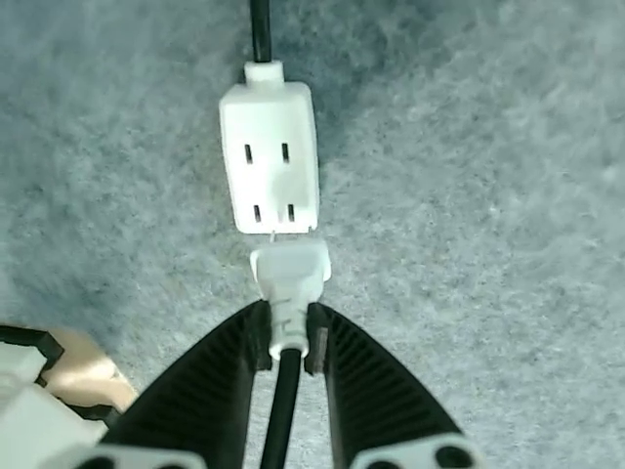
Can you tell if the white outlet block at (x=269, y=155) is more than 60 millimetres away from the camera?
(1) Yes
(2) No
(1) Yes
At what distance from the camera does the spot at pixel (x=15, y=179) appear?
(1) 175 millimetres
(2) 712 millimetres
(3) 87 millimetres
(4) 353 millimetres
(1) 175 millimetres
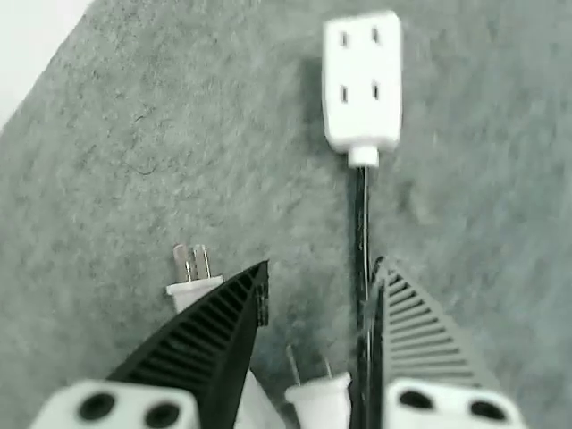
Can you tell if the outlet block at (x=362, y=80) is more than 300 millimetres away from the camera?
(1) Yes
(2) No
(2) No
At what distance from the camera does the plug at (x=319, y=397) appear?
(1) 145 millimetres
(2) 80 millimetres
(1) 145 millimetres
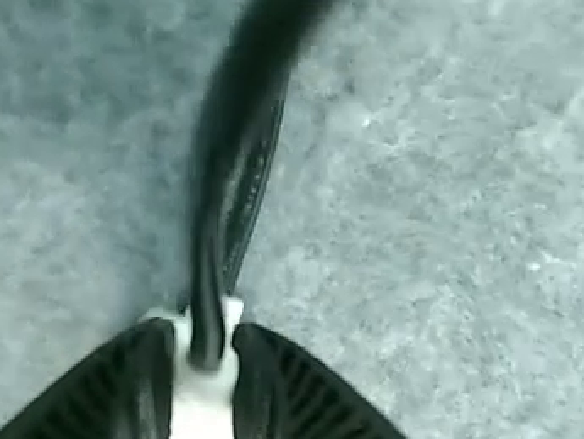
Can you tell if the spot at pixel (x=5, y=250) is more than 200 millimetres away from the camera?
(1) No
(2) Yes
(1) No
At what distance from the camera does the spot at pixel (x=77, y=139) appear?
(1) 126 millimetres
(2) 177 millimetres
(1) 126 millimetres
